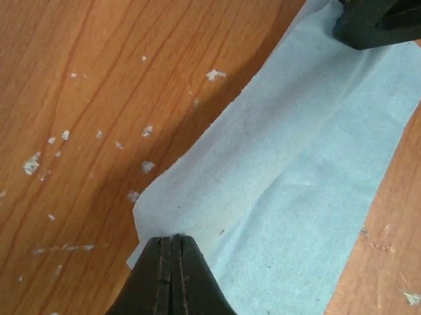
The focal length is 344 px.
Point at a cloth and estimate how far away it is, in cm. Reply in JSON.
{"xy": [308, 185], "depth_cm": 13.0}
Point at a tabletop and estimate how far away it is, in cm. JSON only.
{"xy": [19, 27], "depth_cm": 13.8}
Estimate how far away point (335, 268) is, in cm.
12.6
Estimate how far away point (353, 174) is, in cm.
13.2
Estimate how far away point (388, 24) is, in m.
0.12
